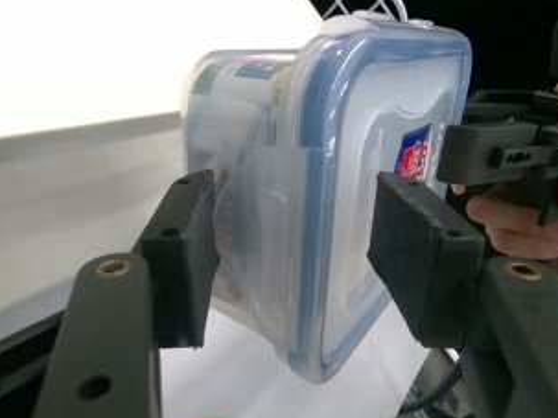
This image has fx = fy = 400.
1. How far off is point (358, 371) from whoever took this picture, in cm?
45.1 cm
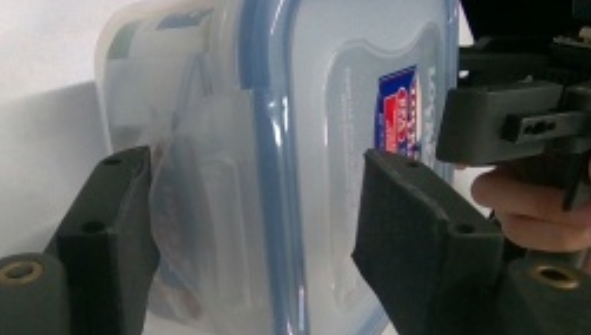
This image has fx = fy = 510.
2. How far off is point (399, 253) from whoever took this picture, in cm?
8.9 cm
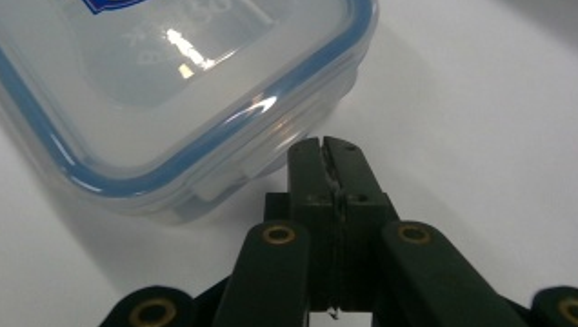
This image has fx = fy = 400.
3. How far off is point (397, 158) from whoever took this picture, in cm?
14.5 cm
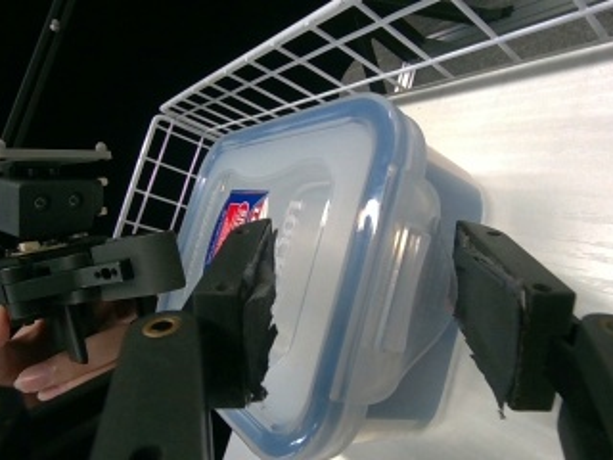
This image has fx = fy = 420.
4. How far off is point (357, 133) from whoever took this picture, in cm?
9.5 cm
